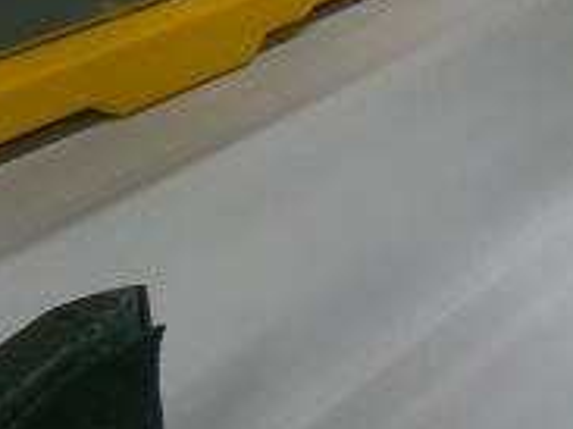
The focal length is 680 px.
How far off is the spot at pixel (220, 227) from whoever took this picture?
around 19.7 cm
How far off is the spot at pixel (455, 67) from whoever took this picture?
around 23.9 cm
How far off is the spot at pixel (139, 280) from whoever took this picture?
around 18.7 cm
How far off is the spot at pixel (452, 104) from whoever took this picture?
around 22.4 cm
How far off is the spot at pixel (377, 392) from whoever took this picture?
around 15.2 cm
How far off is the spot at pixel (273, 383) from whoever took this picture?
around 15.8 cm
